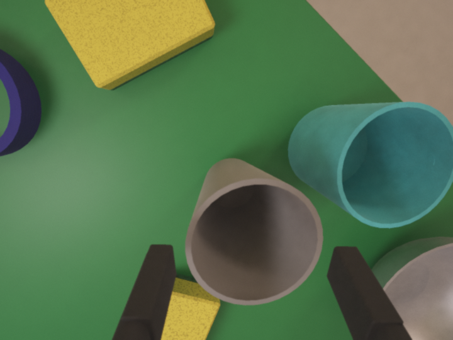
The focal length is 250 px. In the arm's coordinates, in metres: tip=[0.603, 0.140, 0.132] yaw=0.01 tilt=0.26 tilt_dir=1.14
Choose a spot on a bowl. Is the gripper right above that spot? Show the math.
Bowl: pixel (421, 286)
Where the gripper would land: (225, 181)
Gap right in the image: about 0.227 m
Gap up in the image: about -0.131 m
Image right, in the arm's axes = (cos(yaw), sin(yaw)) = (cos(0.01), sin(0.01)) = (1.000, 0.010)
Image up, in the arm's axes = (-sin(yaw), cos(yaw)) = (-0.010, 1.000)
Move = gap right * image right + gap up * image up = 0.227 * (1.000, 0.010) + (-0.131) * (-0.010, 1.000) = (0.228, -0.129) m
Target = tip + move = (0.603, 0.140) + (0.228, -0.129) = (0.831, 0.011) m
Length of the move = sqrt(0.228^2 + (-0.129)^2) = 0.262 m
Lined up (within 0.02 m)? 0.262 >= 0.02, so no
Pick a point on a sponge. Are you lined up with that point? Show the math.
Sponge: pixel (189, 311)
Where the gripper would land: (225, 181)
Gap right in the image: about -0.035 m
Gap up in the image: about -0.119 m
Image right, in the arm's axes = (cos(yaw), sin(yaw)) = (cos(0.01), sin(0.01)) = (1.000, 0.010)
Image up, in the arm's axes = (-sin(yaw), cos(yaw)) = (-0.010, 1.000)
Move = gap right * image right + gap up * image up = -0.035 * (1.000, 0.010) + (-0.119) * (-0.010, 1.000) = (-0.034, -0.119) m
Target = tip + move = (0.603, 0.140) + (-0.034, -0.119) = (0.569, 0.021) m
Length of the move = sqrt((-0.034)^2 + (-0.119)^2) = 0.124 m
Lined up (within 0.02 m)? 0.124 >= 0.02, so no
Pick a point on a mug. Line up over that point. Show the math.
Mug: pixel (377, 160)
Where the gripper would land: (225, 181)
Gap right in the image: about 0.136 m
Gap up in the image: about 0.022 m
Image right, in the arm's axes = (cos(yaw), sin(yaw)) = (cos(0.01), sin(0.01)) = (1.000, 0.010)
Image up, in the arm's axes = (-sin(yaw), cos(yaw)) = (-0.010, 1.000)
Move = gap right * image right + gap up * image up = 0.136 * (1.000, 0.010) + 0.022 * (-0.010, 1.000) = (0.136, 0.023) m
Target = tip + move = (0.603, 0.140) + (0.136, 0.023) = (0.739, 0.163) m
Length of the move = sqrt(0.136^2 + 0.023^2) = 0.138 m
Lined up before moving (within 0.02 m)? 0.138 >= 0.02, so no
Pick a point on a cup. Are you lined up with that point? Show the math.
Cup: pixel (251, 235)
Where the gripper would land: (225, 181)
Gap right in the image: about 0.016 m
Gap up in the image: about -0.030 m
Image right, in the arm's axes = (cos(yaw), sin(yaw)) = (cos(0.01), sin(0.01)) = (1.000, 0.010)
Image up, in the arm's axes = (-sin(yaw), cos(yaw)) = (-0.010, 1.000)
Move = gap right * image right + gap up * image up = 0.016 * (1.000, 0.010) + (-0.030) * (-0.010, 1.000) = (0.016, -0.030) m
Target = tip + move = (0.603, 0.140) + (0.016, -0.030) = (0.619, 0.110) m
Length of the move = sqrt(0.016^2 + (-0.030)^2) = 0.034 m
Lined up (within 0.02 m)? 0.034 >= 0.02, so no
